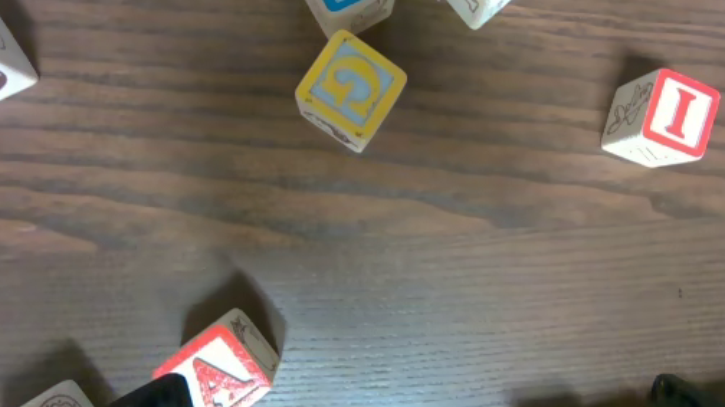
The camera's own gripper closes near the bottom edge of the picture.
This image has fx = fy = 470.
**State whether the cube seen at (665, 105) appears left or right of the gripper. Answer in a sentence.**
With respect to the fingers, the cube seen at (665, 105) is located on the right.

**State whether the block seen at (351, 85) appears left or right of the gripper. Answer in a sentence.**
With respect to the fingers, the block seen at (351, 85) is located on the left.

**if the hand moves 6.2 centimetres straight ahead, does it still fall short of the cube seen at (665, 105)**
Yes.

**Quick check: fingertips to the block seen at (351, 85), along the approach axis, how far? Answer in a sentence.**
Depth-wise, along the approach, the block seen at (351, 85) lies in front of the fingers by 102 millimetres.

